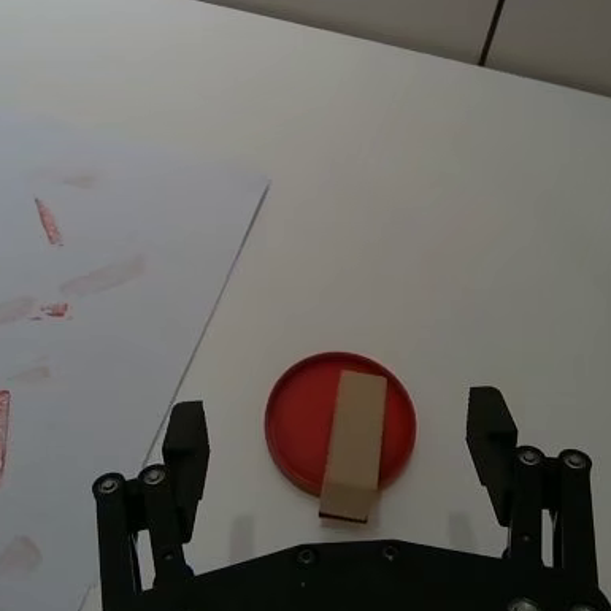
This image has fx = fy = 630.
[request] the stamp, width
[reply] 0.7 inches
[request] Could you tell me how long the stamp is in the real world?
Options: 3.9 inches | 2.1 inches
[reply] 2.1 inches
[request] At what distance from the camera does the stamp appear?
Options: 5.2 inches | 8.7 inches
[reply] 8.7 inches
